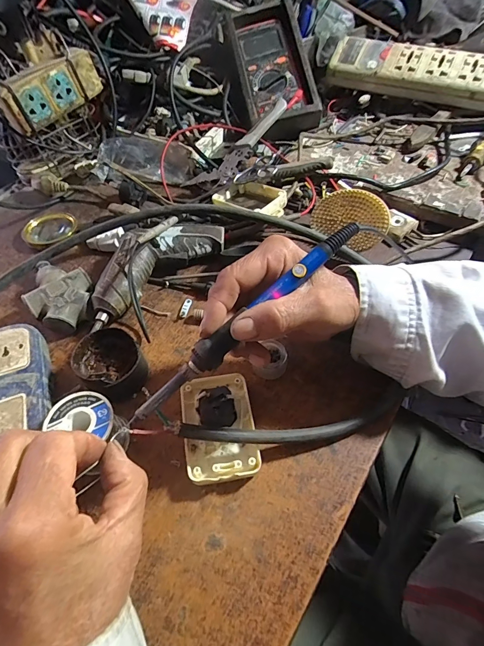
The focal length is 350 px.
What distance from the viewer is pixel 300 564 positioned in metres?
0.253

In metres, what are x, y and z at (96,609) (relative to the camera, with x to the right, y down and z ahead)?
(-0.067, 0.132, 0.160)

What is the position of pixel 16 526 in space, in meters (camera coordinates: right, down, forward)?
(-0.092, 0.083, 0.141)

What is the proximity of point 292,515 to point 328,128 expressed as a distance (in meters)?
0.579

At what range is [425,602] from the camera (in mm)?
389

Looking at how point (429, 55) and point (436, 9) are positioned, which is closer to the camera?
point (429, 55)

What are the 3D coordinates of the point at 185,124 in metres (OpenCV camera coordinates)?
(-0.087, -0.306, 0.535)

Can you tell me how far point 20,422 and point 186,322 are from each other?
0.572 ft

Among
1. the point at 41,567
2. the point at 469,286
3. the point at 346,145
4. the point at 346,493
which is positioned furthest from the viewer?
the point at 346,145

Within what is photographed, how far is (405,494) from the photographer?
530mm

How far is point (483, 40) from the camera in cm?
58.4

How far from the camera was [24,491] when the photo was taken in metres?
0.154

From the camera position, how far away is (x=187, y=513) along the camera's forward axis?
0.892ft

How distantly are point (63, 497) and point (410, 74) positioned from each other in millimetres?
699

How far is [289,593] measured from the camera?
0.243m

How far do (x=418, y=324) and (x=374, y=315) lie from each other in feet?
0.126

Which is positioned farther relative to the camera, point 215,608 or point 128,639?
point 215,608

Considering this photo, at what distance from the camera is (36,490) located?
15.3cm

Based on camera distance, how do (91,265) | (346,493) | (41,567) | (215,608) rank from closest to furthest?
(41,567)
(215,608)
(346,493)
(91,265)

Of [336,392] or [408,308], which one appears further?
[336,392]

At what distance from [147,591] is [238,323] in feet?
0.657

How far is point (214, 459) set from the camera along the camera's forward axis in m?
0.293

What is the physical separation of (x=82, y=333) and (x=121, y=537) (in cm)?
24.1
